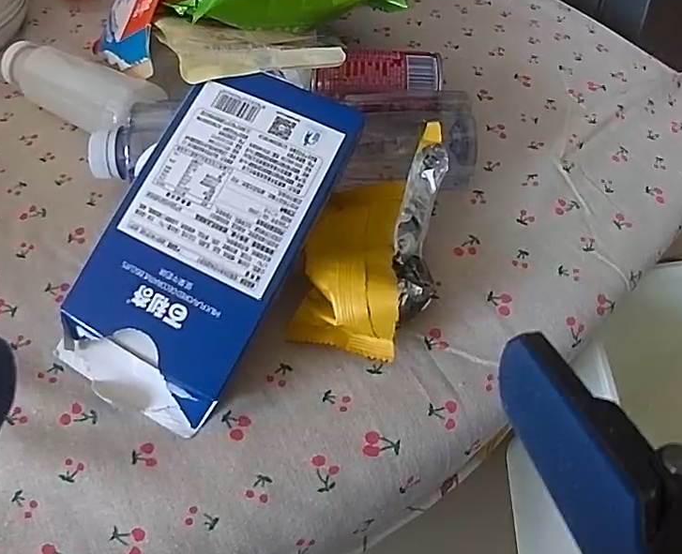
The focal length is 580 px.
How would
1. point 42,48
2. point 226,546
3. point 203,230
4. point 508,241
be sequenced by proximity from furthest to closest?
point 42,48 → point 508,241 → point 203,230 → point 226,546

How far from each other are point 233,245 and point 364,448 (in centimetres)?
11.2

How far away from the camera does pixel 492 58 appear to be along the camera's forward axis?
1.456 ft

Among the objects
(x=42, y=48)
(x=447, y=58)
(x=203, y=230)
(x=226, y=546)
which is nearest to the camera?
(x=226, y=546)

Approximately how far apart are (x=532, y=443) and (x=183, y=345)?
0.180 meters

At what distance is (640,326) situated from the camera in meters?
0.427

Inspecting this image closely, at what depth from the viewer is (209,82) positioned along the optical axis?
0.282 meters

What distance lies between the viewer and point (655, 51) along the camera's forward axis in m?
0.606

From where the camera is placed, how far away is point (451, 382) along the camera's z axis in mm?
280

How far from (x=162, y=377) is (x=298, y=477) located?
7.5 cm

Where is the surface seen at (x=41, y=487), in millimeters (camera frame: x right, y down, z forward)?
(-130, 102, 226)

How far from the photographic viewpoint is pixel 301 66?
0.293 m

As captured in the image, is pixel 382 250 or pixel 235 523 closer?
pixel 235 523

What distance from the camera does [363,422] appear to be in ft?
0.870

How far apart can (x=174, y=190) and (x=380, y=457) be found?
160mm

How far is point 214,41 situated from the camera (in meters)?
0.300

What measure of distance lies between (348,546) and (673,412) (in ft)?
1.001

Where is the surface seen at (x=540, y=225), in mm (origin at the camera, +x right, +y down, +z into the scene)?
(124, -28, 342)

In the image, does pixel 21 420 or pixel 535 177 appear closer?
pixel 21 420

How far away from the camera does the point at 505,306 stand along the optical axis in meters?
0.308

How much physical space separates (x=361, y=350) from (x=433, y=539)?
338mm

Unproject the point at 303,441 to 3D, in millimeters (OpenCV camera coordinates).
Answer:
(-15, 76, 258)

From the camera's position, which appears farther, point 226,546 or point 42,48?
point 42,48
